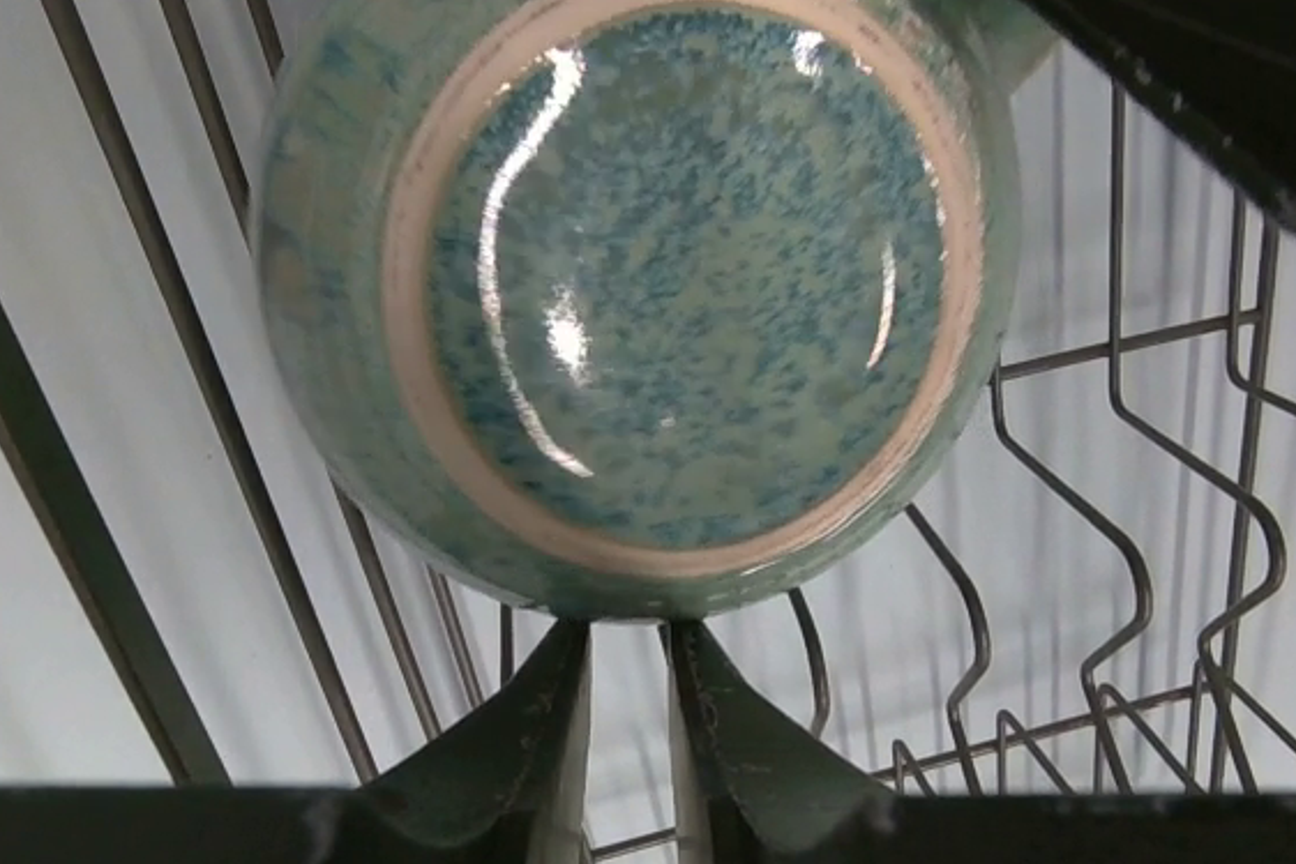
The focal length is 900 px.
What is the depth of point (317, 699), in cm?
23.4
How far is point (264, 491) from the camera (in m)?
0.210
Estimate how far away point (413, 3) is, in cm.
9.1
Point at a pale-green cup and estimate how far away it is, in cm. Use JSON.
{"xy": [633, 263], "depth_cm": 10.1}
